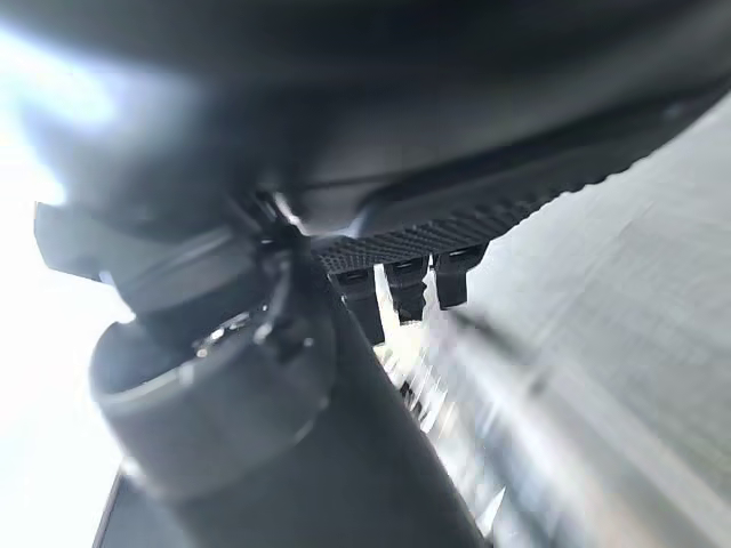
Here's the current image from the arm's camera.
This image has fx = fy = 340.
Let me check the distance from the surface at <280, 224> to the surface at <350, 353>. Report lengths in inches. A rough figure will do. Roughly 1 inch.
Work out how far the surface at <259, 176> is from the camera's viewpoint. Report lengths in inches. A rough figure will do. Roughly 2 inches.
Roughly how far is the surface at <259, 176> from the surface at <631, 140> in the actual scene? Report lengths in inches. A rough figure will do. Roughly 2 inches.
What distance is the surface at <631, 140> from the camera at? Report lengths in inches. A rough figure will do. Roughly 2 inches.
